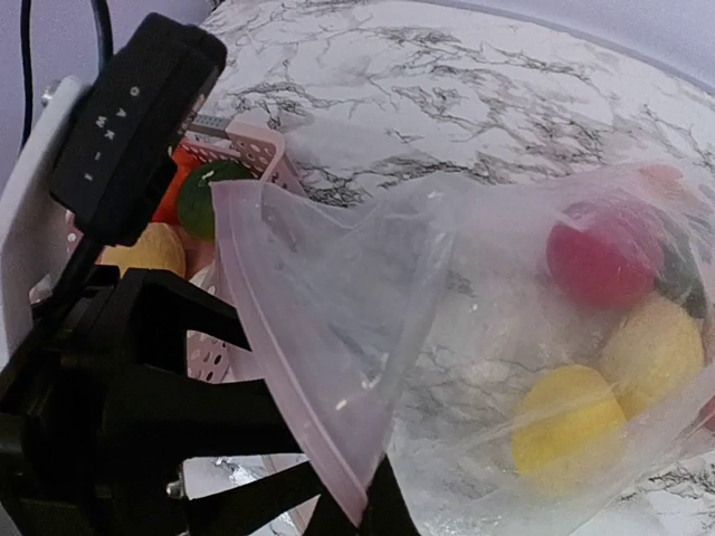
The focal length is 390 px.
Q: With the spot at (628,444) as zero, what's the depth of the spot at (197,120) in m?
A: 0.109 m
Q: Distance of the spot at (518,294) from the lens in m?
A: 0.252 m
Q: Which one's nearer, the spot at (24,283) or the spot at (634,496)?
A: the spot at (24,283)
Q: Which is closer: the spot at (145,520), the bag at (369,303)?
A: the spot at (145,520)
Q: Say the depth of the spot at (503,418). Report lengths in m.
A: 0.226 m
Q: Measure how far the spot at (518,294) and the bag at (369,303) are from each other. Report lengths in m.
A: 0.108 m
